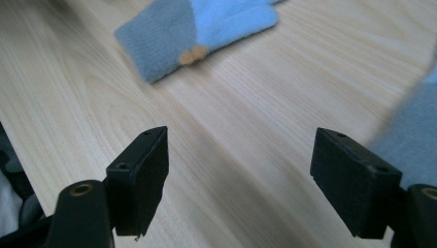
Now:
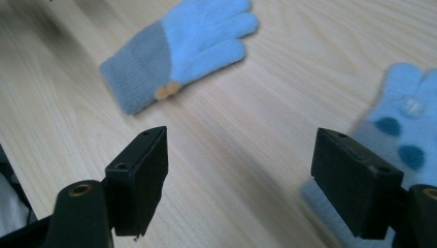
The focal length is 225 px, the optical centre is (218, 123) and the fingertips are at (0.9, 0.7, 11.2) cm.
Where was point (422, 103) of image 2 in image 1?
out of view
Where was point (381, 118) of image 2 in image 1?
out of view
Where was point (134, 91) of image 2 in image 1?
[155, 55]
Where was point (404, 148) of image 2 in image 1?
out of view
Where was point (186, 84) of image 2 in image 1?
[212, 50]
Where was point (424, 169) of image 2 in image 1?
out of view
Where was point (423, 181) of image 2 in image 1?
out of view
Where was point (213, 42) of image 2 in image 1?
[242, 8]
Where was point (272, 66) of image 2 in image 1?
[308, 33]
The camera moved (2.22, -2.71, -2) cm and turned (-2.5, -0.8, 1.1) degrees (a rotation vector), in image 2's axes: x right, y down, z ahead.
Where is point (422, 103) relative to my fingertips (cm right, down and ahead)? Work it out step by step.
Match in image 1: out of view, so can't triangulate
Depth by eye ≈ 13.3 cm
Right of the camera = (x − centre x) × depth / focal length = (422 − 218) × 13.3 / 225 = 12.1 cm
Down from the camera = (y − centre y) × depth / focal length = (103 − 123) × 13.3 / 225 = -1.2 cm
Offset = (right, down, depth) − fingertips = (12.1, -1.2, 13.3) − (0.9, 0.7, 11.2) = (11.2, -1.9, 2.1) cm
If I closed now, would that point be between the fingertips? no
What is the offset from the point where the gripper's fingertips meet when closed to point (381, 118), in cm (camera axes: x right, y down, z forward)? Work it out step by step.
Match in image 1: out of view, so can't triangulate
Depth by eye ≈ 13.6 cm
Right of the camera = (x − centre x) × depth / focal length = (381 − 218) × 13.6 / 225 = 9.9 cm
Down from the camera = (y − centre y) × depth / focal length = (118 − 123) × 13.6 / 225 = -0.3 cm
Offset = (right, down, depth) − fingertips = (9.9, -0.3, 13.6) − (0.9, 0.7, 11.2) = (9.0, -1.0, 2.4) cm
If I closed now, would that point be between the fingertips? no
